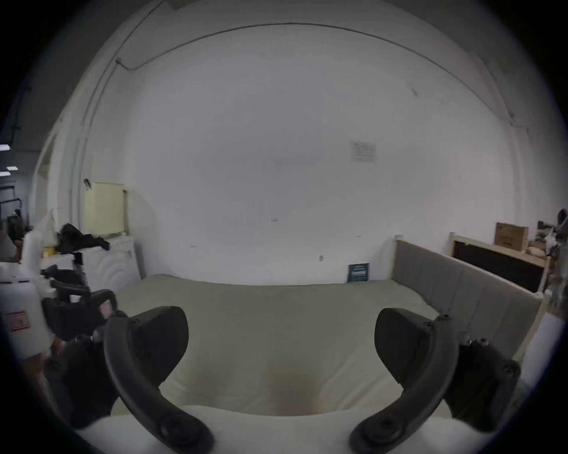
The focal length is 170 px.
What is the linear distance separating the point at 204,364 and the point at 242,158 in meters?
1.21

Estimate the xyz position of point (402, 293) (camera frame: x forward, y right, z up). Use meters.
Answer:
(0.825, 0.735, -0.413)

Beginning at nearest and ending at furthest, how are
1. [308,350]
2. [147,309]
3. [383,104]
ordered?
[308,350] < [147,309] < [383,104]

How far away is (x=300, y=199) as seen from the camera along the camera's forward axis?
1144 mm

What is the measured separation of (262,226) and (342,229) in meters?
0.56

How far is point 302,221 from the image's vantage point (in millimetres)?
1160

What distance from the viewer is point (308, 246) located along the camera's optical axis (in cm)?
117.8

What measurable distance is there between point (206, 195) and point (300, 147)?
768 mm

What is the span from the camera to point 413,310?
639 millimetres

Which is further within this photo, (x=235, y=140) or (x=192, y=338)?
(x=235, y=140)

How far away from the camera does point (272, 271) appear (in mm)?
1196

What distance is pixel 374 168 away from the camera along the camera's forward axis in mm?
1100

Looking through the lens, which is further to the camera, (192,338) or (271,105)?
(271,105)

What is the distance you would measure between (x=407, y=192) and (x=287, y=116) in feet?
3.66

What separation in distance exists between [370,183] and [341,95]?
0.77 m

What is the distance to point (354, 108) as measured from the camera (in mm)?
1042

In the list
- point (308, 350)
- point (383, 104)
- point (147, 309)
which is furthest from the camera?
point (383, 104)

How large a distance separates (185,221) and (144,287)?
0.61 metres

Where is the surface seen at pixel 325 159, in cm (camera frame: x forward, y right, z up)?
(110.7, 29.1, 48.2)

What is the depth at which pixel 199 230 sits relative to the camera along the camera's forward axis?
1180 millimetres

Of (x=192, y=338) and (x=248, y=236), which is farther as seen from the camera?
(x=248, y=236)

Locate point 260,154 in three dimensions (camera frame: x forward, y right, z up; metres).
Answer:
(1.115, -0.166, 0.519)

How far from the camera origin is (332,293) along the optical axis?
1010 millimetres
